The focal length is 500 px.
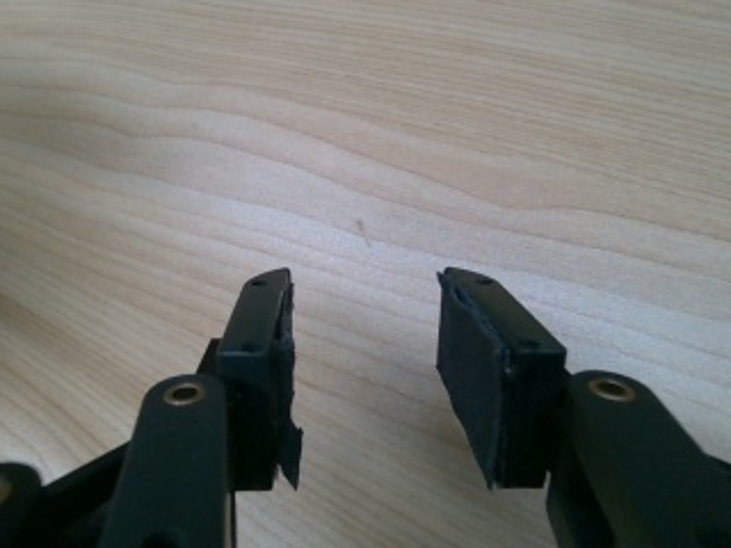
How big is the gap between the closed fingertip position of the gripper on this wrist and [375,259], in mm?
32

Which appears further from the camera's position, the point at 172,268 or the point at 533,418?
the point at 172,268

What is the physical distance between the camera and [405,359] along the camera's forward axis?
5.07 inches

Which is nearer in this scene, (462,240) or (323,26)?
(462,240)

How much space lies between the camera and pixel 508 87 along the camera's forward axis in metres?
0.165

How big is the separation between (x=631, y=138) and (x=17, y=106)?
227 millimetres

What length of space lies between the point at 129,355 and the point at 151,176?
0.064 meters

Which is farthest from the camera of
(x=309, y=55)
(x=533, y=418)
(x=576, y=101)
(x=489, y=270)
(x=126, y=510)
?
(x=309, y=55)

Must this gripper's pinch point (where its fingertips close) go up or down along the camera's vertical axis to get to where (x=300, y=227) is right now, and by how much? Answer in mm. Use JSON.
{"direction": "up", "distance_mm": 21}

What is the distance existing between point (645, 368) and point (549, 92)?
0.293 ft

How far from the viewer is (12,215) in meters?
0.166

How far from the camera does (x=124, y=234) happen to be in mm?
156

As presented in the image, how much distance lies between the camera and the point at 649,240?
5.37 inches

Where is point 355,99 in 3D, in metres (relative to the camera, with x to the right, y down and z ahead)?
(-0.004, -0.060, 0.170)

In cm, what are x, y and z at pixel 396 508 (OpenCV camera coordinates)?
(0.7, 5.3, 11.4)

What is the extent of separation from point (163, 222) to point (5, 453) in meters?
0.079

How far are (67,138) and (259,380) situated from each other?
16.2cm

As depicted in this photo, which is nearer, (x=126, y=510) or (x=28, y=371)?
(x=126, y=510)

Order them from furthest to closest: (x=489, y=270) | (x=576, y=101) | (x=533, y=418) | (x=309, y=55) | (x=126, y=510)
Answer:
(x=309, y=55)
(x=576, y=101)
(x=489, y=270)
(x=533, y=418)
(x=126, y=510)

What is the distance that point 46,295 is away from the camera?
0.490 ft

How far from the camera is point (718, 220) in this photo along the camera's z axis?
0.137 metres

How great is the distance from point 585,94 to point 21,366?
0.627ft

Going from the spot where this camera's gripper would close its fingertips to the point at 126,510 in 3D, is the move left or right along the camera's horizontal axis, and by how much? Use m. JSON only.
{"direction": "left", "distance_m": 0.023}

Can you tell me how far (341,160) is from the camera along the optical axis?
0.159 meters

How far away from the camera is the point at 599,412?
6.6 centimetres

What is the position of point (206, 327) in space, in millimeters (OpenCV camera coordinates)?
(-45, 15, 138)

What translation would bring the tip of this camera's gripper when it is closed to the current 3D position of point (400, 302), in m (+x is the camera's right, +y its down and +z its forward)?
(0.010, 0.001, 0.023)
